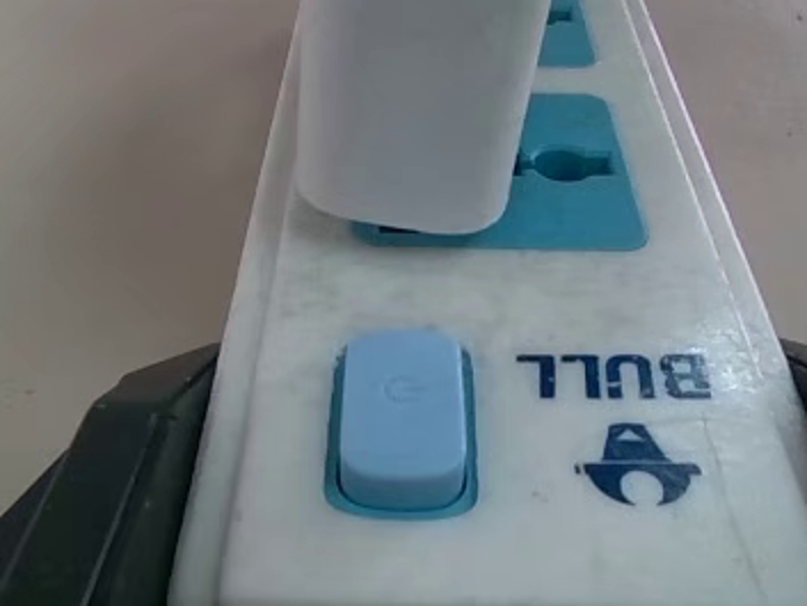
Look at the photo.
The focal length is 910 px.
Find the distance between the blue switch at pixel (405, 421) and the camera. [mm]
80 millimetres
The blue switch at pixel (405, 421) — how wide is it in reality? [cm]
1.2 centimetres
